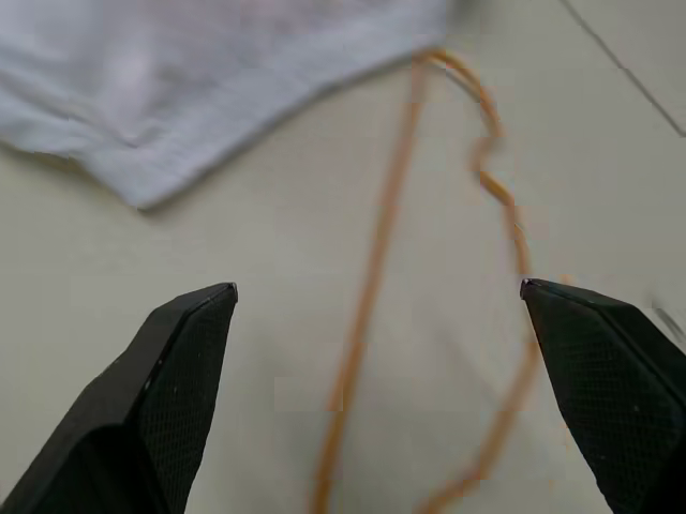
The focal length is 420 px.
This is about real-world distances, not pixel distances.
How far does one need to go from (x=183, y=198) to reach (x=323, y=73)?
0.089 metres

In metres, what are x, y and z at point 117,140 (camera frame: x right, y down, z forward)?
(-0.085, -0.044, 0.159)

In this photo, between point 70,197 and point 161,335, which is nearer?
point 161,335

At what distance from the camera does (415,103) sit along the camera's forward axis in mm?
207

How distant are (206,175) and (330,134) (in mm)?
58

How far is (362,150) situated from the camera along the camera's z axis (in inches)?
7.54

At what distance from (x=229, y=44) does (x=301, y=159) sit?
0.060 meters

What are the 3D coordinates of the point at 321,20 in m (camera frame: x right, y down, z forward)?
(-0.010, -0.113, 0.201)

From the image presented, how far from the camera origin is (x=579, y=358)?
78 mm

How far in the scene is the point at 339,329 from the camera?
16.1 centimetres

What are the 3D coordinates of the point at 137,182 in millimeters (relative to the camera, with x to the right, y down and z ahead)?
(-77, -28, 159)

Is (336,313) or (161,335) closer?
(161,335)

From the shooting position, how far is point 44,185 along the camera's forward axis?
0.151 metres

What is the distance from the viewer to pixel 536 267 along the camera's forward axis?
193 millimetres

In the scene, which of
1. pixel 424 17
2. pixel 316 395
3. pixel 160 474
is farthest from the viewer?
pixel 424 17

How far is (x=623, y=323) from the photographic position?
2.79 inches

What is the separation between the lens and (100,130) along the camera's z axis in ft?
0.519

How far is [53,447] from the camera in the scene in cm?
5.4

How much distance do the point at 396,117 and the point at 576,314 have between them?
0.479ft

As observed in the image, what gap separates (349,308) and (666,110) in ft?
0.808

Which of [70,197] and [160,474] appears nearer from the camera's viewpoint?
[160,474]

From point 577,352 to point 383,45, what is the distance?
7.22 inches

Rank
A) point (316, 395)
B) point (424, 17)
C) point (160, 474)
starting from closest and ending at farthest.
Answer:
1. point (160, 474)
2. point (316, 395)
3. point (424, 17)
